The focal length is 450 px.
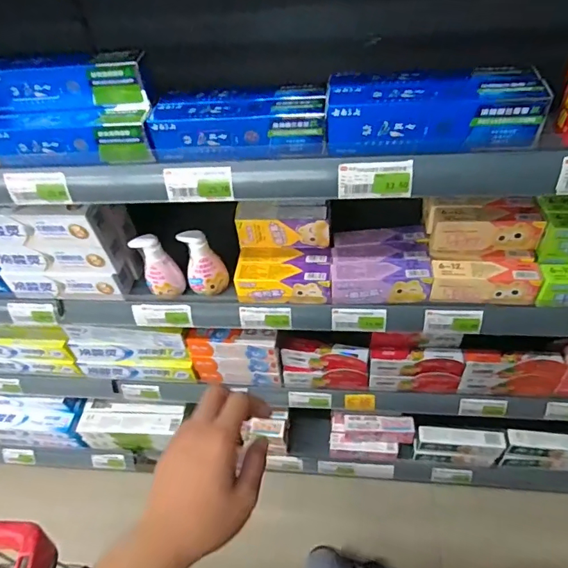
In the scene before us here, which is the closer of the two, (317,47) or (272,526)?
(317,47)

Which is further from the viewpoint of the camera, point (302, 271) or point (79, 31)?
point (79, 31)

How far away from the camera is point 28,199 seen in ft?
1.862

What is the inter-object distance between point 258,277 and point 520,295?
14.76 inches

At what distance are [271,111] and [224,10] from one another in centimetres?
49.6

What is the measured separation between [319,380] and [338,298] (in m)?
0.234

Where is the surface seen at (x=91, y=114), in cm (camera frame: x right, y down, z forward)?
(-22.4, -19.7, 51.9)

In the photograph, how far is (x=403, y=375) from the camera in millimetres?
803

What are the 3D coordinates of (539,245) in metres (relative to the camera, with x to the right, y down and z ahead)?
(0.361, -0.054, 0.633)

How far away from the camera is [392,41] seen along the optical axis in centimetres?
89.2

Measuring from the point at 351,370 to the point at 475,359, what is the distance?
212 millimetres

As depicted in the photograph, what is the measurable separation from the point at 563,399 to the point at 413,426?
0.887ft

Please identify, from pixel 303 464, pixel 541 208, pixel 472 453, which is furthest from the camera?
pixel 303 464

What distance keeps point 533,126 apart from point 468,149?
6.2 centimetres

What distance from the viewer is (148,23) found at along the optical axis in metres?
0.783

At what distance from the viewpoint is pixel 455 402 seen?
2.753 ft

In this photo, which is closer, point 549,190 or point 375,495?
point 549,190

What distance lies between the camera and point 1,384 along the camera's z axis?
3.145 ft

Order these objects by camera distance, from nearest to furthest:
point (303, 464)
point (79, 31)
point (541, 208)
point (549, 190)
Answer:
point (549, 190)
point (541, 208)
point (79, 31)
point (303, 464)

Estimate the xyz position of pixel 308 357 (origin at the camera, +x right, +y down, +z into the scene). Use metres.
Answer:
(0.044, 0.134, 0.817)

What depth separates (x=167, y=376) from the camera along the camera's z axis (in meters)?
0.874

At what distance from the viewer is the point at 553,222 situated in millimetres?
615

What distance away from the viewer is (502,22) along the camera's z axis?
2.601 ft
